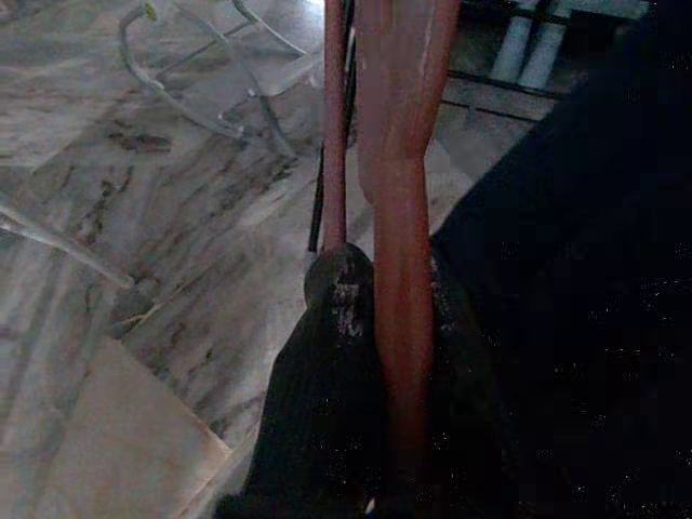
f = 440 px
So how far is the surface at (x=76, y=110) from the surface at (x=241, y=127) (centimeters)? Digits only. 42.8
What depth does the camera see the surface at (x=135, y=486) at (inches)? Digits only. 26.1
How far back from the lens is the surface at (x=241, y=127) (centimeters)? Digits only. 108.1
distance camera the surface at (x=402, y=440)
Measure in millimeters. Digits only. 61
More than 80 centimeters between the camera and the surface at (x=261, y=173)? yep
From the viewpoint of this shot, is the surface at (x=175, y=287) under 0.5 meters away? nope
